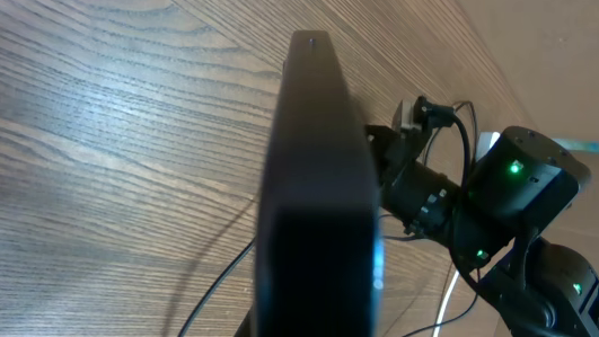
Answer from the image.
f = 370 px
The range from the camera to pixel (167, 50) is 11.1 in.
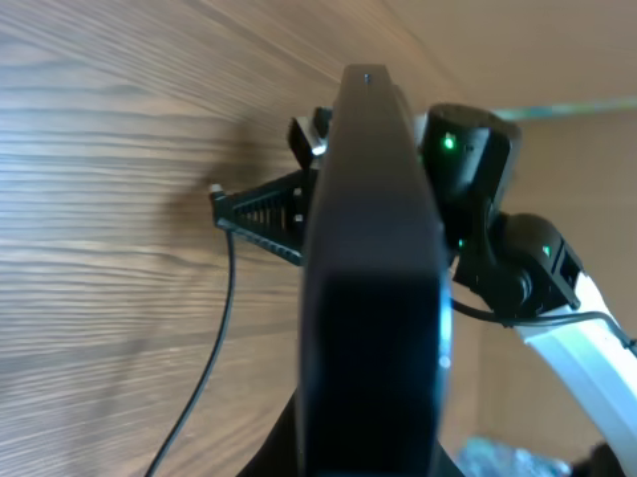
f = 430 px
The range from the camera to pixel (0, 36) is 10.3 in.
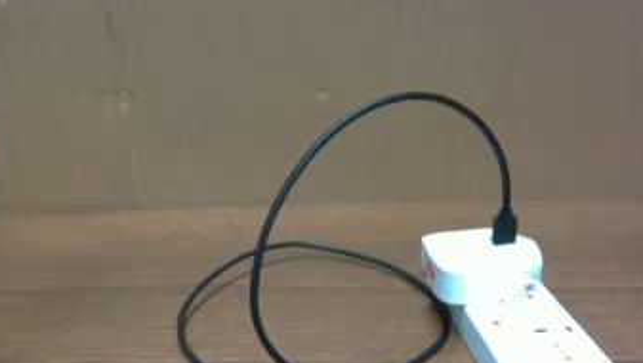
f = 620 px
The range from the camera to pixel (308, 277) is 19.3 in.
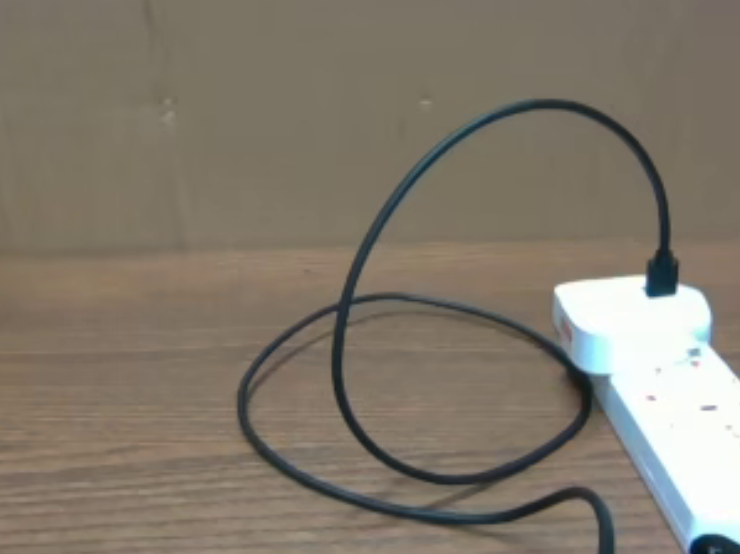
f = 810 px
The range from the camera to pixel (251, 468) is 15.3 in.
